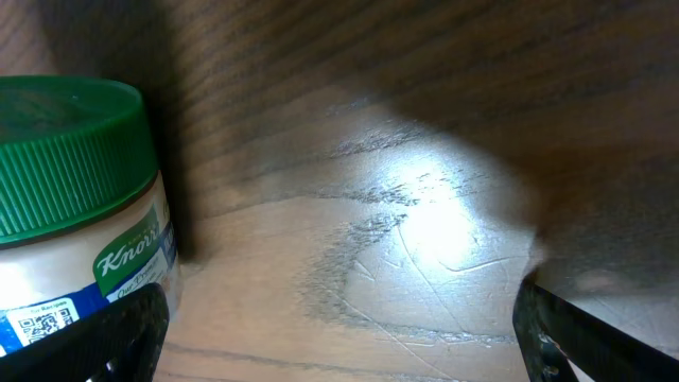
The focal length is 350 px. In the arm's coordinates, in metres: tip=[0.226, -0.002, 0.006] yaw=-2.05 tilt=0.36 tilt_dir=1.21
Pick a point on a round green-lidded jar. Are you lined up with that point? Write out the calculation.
Round green-lidded jar: pixel (88, 245)
Going straight down, the gripper lands at: (359, 268)
Offset right in the picture ≈ -0.058 m
Offset up in the picture ≈ 0.022 m
Picture right, in the arm's axes = (cos(yaw), sin(yaw)) = (cos(-2.05), sin(-2.05)) = (-0.461, -0.887)
Picture up, in the arm's axes = (-sin(yaw), cos(yaw)) = (0.887, -0.461)
Move = offset right × picture right + offset up × picture up = -0.058 × (-0.461, -0.887) + 0.022 × (0.887, -0.461) = (0.046, 0.041) m
New position = tip + move = (0.226, -0.002) + (0.046, 0.041) = (0.272, 0.039) m
Distance to move = √(0.046² + 0.041²) = 0.062 m
Lined up (within 0.02 m)? 0.062 ≥ 0.02, so no
